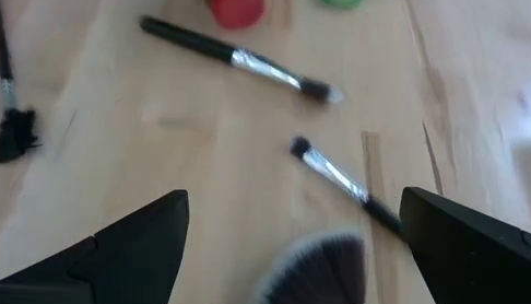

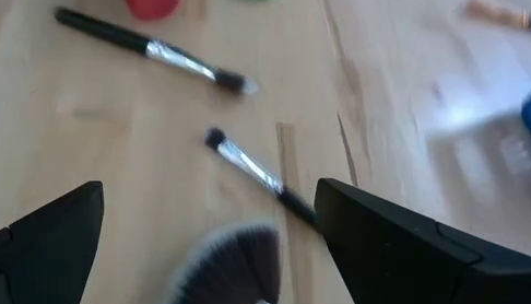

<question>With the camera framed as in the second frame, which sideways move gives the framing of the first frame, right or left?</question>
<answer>left</answer>
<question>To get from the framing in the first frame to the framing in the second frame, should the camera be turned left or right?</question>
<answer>right</answer>
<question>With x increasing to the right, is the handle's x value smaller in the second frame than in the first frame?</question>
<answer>yes</answer>
